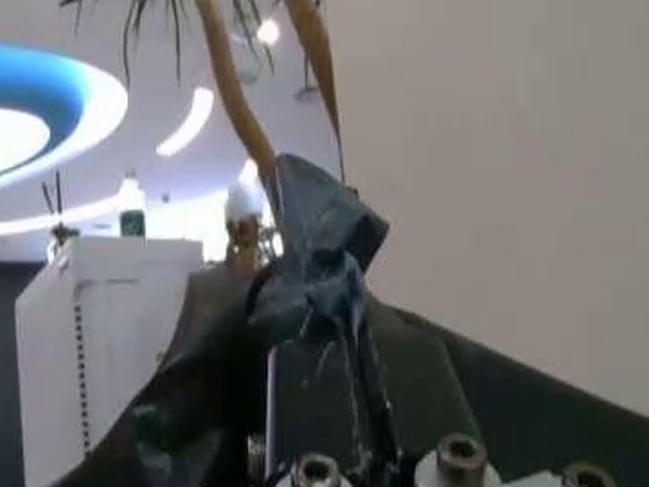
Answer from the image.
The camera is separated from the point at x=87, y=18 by 3835 millimetres.
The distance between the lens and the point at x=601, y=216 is 491 millimetres.
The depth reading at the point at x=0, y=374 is 4961 millimetres.
